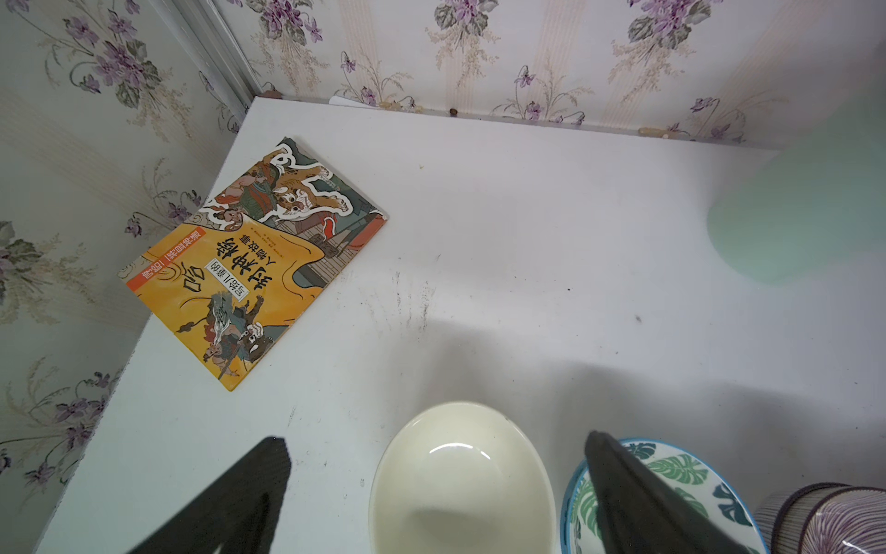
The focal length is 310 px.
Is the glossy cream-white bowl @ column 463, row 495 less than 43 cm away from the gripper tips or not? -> Yes
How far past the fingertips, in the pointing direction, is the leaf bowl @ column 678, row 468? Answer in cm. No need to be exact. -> It's 7 cm.
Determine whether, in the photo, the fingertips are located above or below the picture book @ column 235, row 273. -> In the photo, the fingertips are below the picture book @ column 235, row 273.
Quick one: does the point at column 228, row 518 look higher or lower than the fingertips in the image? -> In the image, the point at column 228, row 518 appears lower than the fingertips.
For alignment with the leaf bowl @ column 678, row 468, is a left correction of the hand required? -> No
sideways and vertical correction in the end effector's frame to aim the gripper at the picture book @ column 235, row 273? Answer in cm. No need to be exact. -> The in-plane displacement from the gripper axis to the picture book @ column 235, row 273 amounts to 22 cm to the left and 6 cm down.
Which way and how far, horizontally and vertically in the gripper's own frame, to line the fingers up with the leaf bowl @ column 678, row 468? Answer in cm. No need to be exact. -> To line the gripper up with the leaf bowl @ column 678, row 468 in its own frame, it should move 17 cm to the right and 12 cm down.
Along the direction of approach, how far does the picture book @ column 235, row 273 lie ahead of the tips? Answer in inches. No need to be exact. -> 9 in or so.
